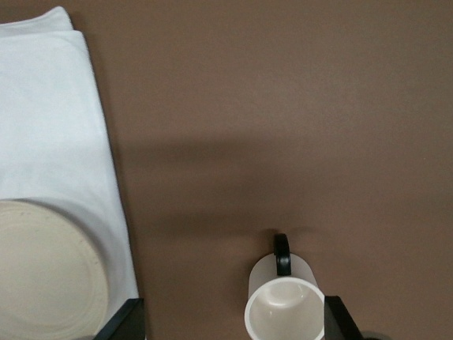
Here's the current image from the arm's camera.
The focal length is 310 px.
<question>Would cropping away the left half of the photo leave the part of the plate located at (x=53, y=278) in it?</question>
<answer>No.</answer>
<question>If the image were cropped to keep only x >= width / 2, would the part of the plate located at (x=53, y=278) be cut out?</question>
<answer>Yes.</answer>
